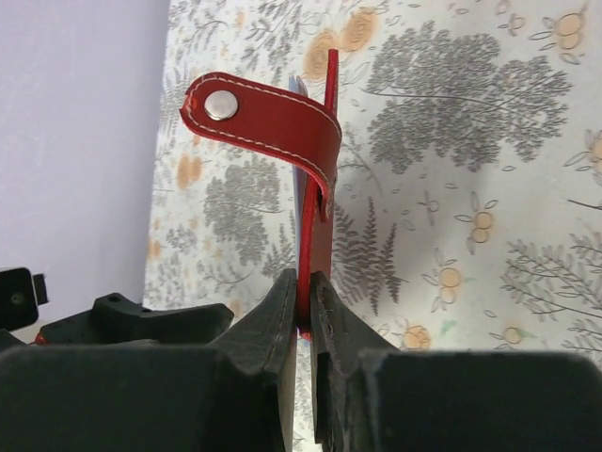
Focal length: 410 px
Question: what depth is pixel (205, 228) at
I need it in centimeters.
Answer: The camera is 47.3 centimeters from pixel (205, 228).

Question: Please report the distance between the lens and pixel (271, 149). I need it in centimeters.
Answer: The camera is 11.5 centimeters from pixel (271, 149).

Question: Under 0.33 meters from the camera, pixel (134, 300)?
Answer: No.

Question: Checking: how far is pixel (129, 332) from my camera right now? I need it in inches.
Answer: 11.2 inches from the camera.

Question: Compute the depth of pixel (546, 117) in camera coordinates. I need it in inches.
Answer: Estimated at 7.4 inches.

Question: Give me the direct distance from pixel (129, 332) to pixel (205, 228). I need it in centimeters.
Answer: roughly 20.3 centimeters

